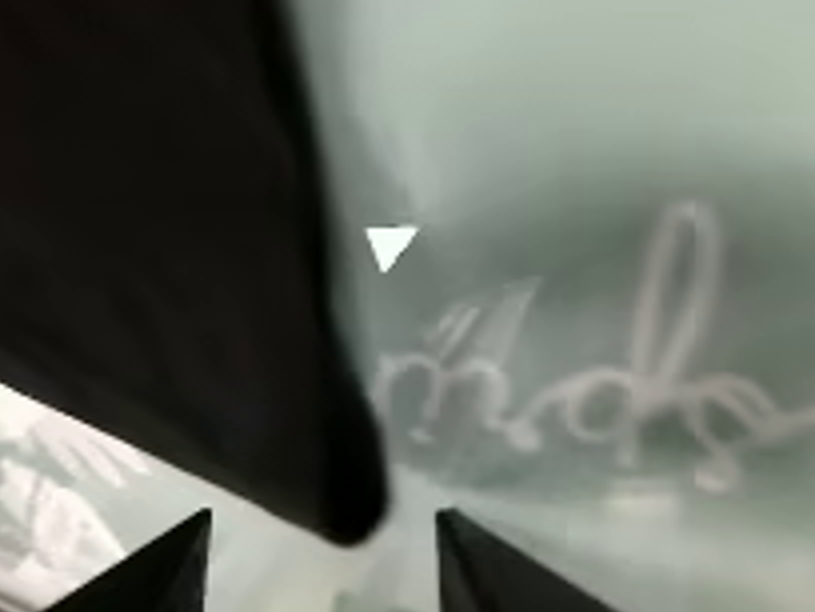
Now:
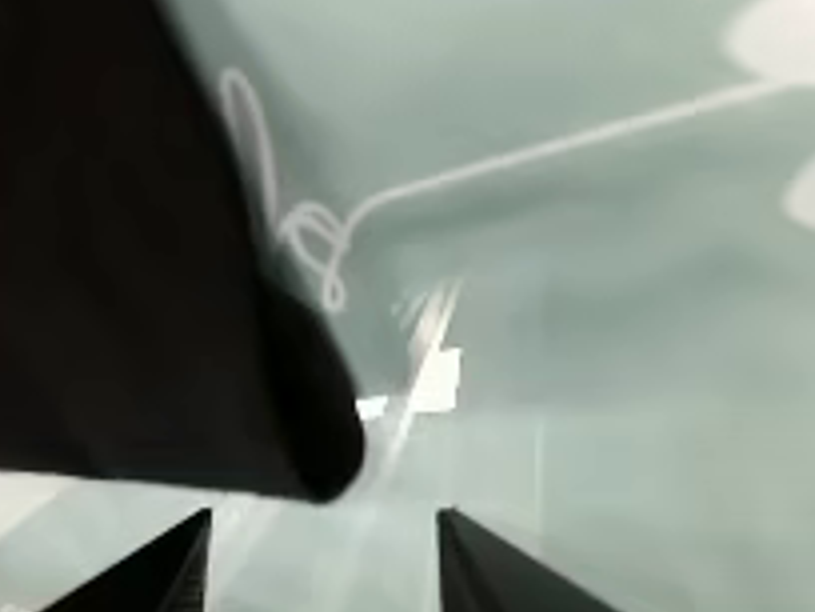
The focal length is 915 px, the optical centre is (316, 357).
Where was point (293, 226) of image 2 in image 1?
moved
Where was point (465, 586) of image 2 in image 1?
on the gripper
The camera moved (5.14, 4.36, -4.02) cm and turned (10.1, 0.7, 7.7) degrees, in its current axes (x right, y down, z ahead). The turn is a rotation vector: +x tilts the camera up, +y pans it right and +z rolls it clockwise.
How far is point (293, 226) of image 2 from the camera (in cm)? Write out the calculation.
Match in image 1: it moved, so can't triangulate
Depth by eye ≈ 18.8 cm
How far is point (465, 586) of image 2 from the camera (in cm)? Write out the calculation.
Match in image 1: it moves with the camera, so can't triangulate
Depth by eye ≈ 17.3 cm
